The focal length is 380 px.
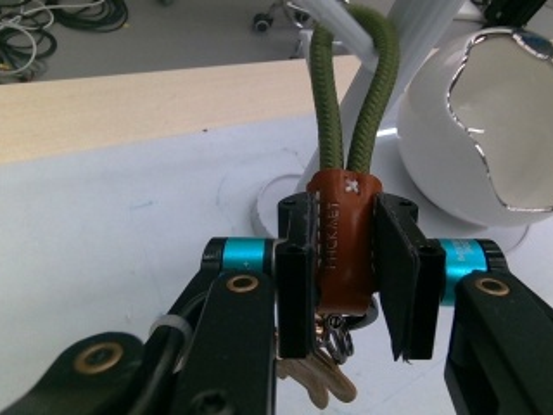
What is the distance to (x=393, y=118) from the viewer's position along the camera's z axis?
305mm

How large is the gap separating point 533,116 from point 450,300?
266 mm

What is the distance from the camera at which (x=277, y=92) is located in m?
0.34

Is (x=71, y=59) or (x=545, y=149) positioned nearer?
(x=545, y=149)

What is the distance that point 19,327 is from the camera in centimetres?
18.7

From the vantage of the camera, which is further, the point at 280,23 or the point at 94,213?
the point at 280,23

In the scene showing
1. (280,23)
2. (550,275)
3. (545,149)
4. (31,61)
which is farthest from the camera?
(280,23)

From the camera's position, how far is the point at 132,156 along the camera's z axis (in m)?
0.25

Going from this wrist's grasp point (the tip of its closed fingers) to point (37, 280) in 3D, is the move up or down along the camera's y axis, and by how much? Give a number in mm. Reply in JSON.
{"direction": "down", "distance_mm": 30}

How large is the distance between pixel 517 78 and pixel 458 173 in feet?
0.35

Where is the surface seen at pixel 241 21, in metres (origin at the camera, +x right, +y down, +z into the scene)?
(-0.125, -0.670, 1.362)

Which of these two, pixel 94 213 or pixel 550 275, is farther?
pixel 550 275

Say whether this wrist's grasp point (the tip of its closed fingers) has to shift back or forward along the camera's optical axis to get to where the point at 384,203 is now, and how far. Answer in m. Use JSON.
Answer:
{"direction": "back", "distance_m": 0.026}

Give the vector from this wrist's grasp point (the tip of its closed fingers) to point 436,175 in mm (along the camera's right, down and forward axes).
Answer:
(82, -28, 117)

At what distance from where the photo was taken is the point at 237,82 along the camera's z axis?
33.1cm

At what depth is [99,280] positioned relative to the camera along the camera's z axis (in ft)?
0.67

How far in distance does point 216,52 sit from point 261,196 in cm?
115.2

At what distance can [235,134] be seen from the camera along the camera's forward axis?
277mm

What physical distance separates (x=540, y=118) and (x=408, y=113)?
11.4 cm

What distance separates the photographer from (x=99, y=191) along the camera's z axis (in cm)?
23.0

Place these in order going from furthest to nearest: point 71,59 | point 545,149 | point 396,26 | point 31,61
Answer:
point 71,59 > point 31,61 > point 545,149 > point 396,26

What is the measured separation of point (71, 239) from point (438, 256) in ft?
0.66

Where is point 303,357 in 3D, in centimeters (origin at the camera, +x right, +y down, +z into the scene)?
(0.6, 3.2, 8.0)

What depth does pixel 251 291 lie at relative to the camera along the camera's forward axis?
2.64 inches

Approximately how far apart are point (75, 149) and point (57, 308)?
113mm

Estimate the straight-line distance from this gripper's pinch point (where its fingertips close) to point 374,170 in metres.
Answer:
0.18

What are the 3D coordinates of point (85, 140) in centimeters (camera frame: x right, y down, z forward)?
(-12.9, -4.5, 26.5)
